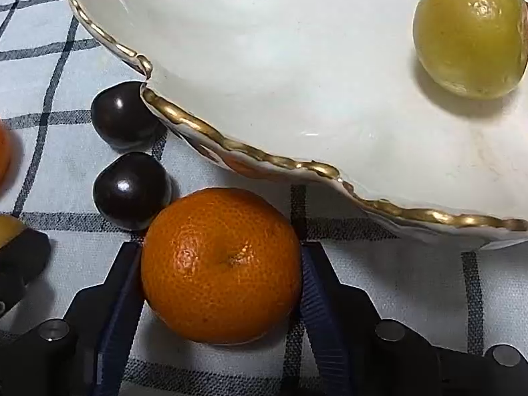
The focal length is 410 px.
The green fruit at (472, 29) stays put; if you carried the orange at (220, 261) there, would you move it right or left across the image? right
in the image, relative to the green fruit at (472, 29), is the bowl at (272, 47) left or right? left
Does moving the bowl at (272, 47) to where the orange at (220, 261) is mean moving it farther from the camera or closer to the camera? closer
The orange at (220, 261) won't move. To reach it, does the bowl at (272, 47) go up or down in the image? down
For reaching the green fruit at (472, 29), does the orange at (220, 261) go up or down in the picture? up
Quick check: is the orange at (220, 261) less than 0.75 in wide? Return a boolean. false
